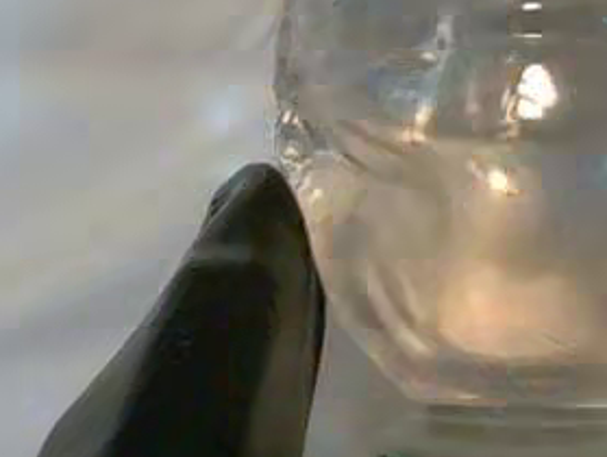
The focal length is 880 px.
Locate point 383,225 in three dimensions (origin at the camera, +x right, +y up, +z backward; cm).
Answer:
(0.8, 0.0, -9.0)

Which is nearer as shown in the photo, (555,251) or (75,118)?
(555,251)

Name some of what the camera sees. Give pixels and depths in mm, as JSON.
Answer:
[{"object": "bottle", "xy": [516, 133], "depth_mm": 83}]

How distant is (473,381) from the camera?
0.088 meters

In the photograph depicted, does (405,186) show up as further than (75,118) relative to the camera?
No

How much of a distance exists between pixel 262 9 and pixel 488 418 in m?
0.074

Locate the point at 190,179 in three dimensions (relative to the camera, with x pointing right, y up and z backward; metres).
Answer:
(-0.015, 0.007, -0.124)

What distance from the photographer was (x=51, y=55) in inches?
5.31

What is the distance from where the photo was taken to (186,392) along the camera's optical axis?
0.068 metres

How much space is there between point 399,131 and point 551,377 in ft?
0.094

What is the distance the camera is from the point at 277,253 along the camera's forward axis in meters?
0.083

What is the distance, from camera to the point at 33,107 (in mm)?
132

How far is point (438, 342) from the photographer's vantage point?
8.8cm

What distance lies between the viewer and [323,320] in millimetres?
103

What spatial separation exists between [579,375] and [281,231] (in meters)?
0.032

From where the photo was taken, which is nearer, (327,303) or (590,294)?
(590,294)

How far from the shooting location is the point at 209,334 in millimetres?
72
